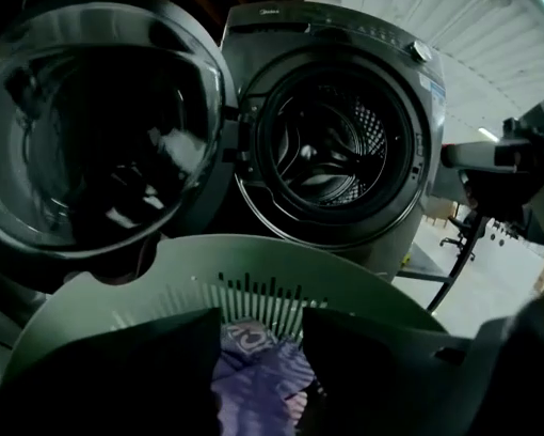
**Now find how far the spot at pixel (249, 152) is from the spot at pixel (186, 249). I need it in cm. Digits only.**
25

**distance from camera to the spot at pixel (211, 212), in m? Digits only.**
0.30

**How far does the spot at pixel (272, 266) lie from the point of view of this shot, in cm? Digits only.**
22

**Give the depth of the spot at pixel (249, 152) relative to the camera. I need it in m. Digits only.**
0.35

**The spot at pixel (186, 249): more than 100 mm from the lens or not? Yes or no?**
Yes

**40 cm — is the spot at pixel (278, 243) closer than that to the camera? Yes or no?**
Yes

